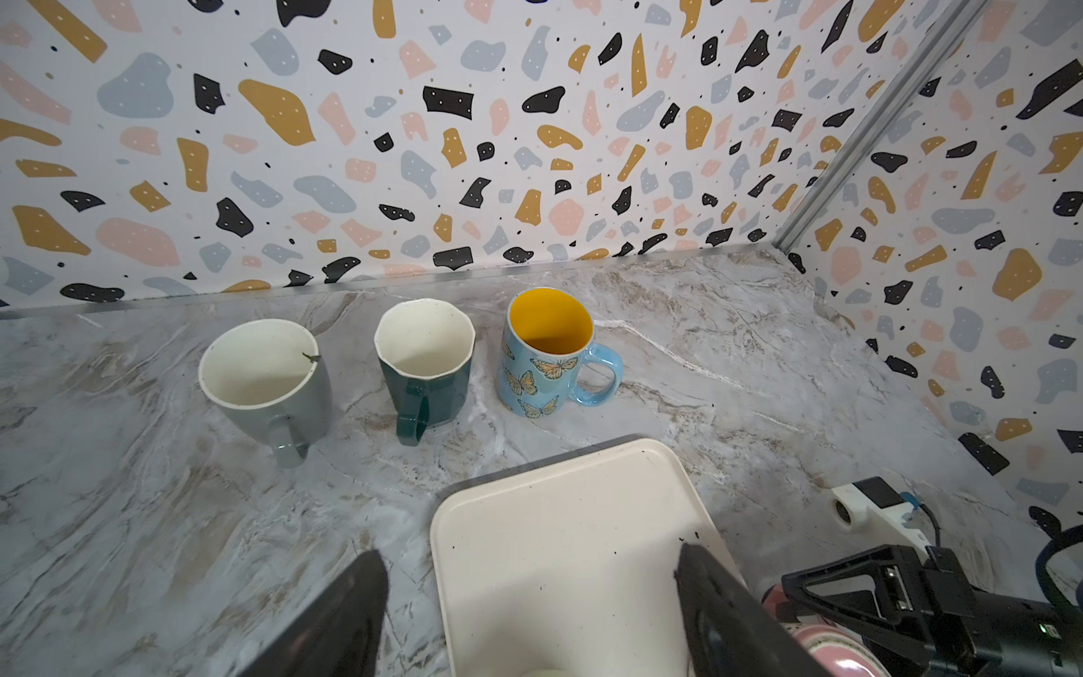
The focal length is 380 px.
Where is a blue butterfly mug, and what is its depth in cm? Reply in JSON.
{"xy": [547, 311], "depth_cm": 39.8}
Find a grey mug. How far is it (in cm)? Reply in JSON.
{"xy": [265, 379], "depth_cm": 33.4}
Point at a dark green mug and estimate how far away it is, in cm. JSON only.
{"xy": [426, 334], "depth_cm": 37.5}
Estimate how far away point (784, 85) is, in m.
0.525
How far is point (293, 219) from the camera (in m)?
0.438
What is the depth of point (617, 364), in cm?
37.3
